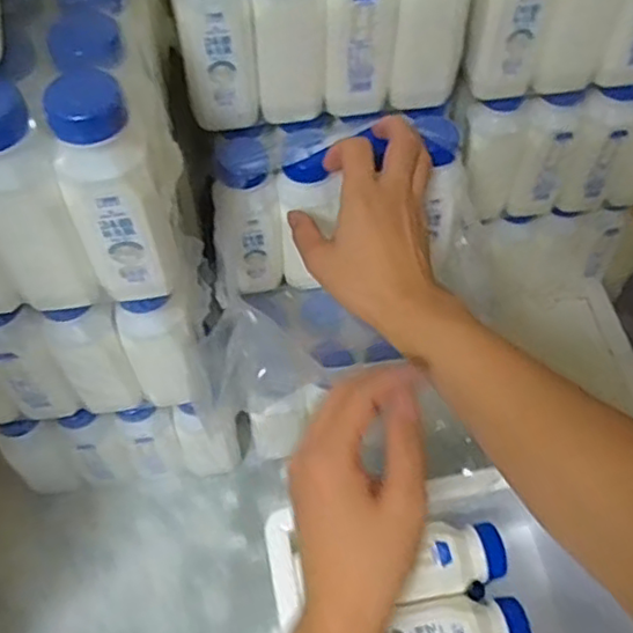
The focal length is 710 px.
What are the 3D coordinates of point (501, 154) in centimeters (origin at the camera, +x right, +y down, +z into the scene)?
(16.1, -14.1, 61.2)

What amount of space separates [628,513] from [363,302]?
194 mm

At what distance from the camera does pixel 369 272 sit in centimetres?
46.4

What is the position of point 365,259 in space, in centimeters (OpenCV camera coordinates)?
(3.2, -3.8, 46.6)

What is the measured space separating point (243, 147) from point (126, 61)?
0.515ft

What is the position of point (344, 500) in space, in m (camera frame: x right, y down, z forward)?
(0.014, 0.093, 0.362)

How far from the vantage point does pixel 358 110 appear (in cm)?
54.3

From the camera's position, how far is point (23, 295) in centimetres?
43.3

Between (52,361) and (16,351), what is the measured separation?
2.6cm

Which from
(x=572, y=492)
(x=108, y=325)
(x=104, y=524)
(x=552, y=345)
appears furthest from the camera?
(x=552, y=345)

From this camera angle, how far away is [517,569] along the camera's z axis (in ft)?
2.018

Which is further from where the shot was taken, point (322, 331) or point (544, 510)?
point (322, 331)

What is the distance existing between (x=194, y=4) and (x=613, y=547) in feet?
1.303

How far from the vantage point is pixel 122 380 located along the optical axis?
0.532m

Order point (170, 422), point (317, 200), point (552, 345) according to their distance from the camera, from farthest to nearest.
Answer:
1. point (552, 345)
2. point (170, 422)
3. point (317, 200)

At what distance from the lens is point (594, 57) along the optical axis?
537 mm

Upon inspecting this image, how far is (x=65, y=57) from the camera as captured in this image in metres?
0.366

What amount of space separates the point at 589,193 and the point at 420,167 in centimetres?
24.9

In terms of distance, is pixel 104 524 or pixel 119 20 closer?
pixel 119 20

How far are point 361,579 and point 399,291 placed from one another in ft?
0.579

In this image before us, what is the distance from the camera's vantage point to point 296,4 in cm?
46.3

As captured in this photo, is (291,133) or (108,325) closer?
(108,325)

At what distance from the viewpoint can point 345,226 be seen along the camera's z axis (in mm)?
474
